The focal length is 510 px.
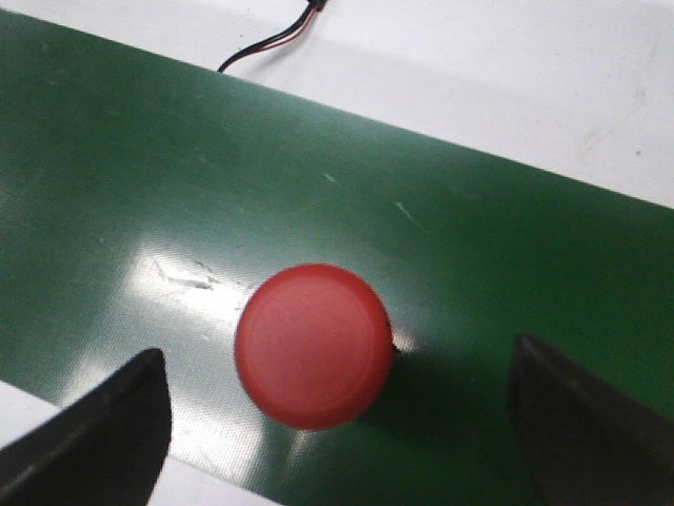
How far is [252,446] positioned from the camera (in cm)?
18.7

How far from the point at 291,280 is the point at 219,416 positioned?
0.101 metres

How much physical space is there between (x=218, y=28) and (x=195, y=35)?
0.048 ft

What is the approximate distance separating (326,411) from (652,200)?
23.6 cm

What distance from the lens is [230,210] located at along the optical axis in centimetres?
21.2

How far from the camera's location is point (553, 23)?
0.980ft

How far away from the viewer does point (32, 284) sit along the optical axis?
0.695ft

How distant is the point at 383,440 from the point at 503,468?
4.2 cm

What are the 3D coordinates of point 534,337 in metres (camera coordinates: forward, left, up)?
(0.115, -0.043, -0.021)

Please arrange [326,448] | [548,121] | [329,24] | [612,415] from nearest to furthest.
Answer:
[612,415] → [326,448] → [548,121] → [329,24]

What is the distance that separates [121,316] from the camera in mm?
205

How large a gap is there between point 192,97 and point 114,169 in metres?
0.045

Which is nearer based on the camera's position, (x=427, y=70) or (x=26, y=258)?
(x=26, y=258)

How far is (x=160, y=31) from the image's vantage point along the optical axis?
1.057 ft

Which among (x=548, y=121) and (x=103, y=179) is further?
(x=548, y=121)

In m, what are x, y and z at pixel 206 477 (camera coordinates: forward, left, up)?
(0.246, 0.063, -0.111)

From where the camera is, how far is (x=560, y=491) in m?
0.096

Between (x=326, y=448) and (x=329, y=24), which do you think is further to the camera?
(x=329, y=24)

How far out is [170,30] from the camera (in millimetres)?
322

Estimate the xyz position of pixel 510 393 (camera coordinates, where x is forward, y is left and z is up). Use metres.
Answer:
(0.118, -0.039, -0.034)

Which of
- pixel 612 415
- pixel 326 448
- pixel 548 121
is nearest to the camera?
pixel 612 415

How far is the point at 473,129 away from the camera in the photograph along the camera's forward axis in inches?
11.27

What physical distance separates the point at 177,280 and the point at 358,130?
9.6 cm
